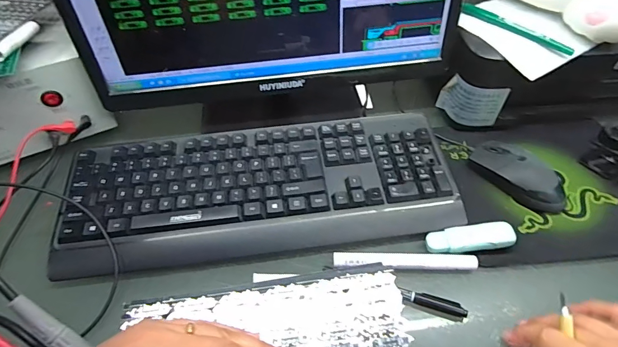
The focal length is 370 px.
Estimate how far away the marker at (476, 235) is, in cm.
39.3
